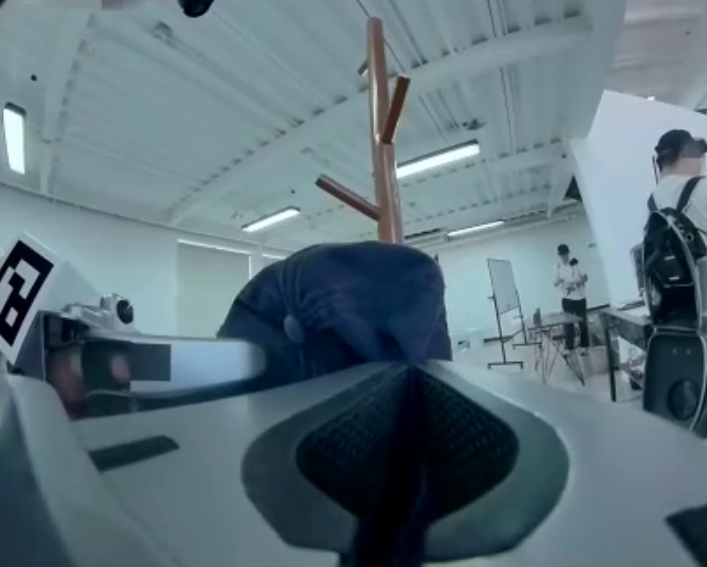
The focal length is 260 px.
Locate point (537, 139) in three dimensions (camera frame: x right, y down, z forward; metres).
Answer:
(2.237, -1.751, 2.441)

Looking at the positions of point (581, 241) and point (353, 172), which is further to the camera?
point (581, 241)

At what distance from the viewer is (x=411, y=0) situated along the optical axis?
1057 mm

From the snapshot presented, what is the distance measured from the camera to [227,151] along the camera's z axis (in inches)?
106.02

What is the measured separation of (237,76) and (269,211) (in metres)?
2.791

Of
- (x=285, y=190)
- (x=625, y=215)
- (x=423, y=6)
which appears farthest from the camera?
(x=285, y=190)

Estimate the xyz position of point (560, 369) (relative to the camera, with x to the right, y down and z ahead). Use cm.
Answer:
(287.7, 137.0, 307.4)

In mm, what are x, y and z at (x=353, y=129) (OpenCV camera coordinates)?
(-50, -1543, 2408)

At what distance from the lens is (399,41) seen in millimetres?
1378

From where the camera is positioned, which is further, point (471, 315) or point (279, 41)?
point (471, 315)

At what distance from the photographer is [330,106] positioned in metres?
2.086

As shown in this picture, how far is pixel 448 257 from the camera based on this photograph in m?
5.620

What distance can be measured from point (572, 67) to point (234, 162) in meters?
3.662

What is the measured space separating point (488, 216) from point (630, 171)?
9.029 feet

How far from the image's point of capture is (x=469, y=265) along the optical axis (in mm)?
5454

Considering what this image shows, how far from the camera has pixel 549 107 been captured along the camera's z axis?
185.8cm

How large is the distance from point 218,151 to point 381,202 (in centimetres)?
312.5

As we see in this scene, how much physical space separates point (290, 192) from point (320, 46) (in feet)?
7.937

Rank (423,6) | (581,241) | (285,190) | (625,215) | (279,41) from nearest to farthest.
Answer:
(423,6) < (279,41) < (625,215) < (285,190) < (581,241)

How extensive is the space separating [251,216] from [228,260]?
109.2 cm

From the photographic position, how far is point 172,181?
320.9 centimetres

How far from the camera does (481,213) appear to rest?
456.6 cm

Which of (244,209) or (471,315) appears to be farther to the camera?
(471,315)
